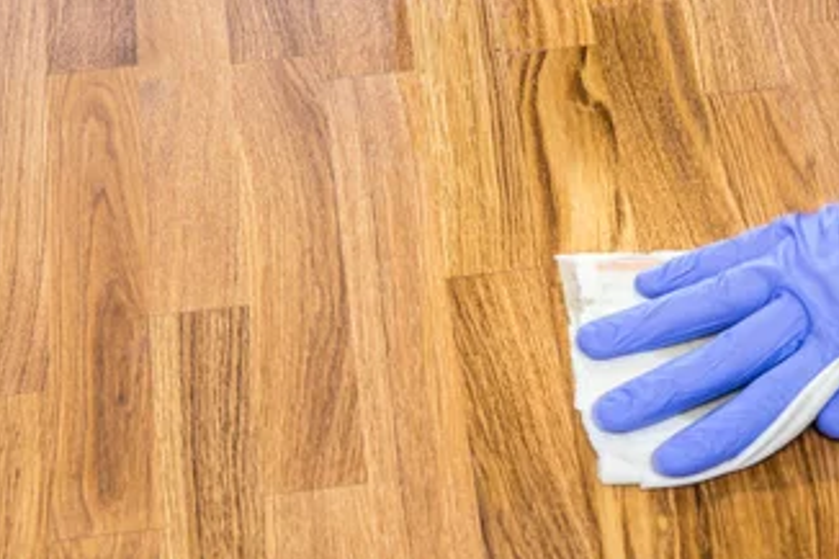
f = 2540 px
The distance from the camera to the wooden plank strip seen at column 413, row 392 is 95.0 centimetres.
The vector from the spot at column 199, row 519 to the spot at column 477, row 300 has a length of 13.8 centimetres.
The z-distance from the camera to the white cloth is 94.9 centimetres.
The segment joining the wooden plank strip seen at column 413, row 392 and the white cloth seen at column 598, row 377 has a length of 6.9 centimetres.
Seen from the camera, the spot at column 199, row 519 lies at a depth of 92.3 centimetres.
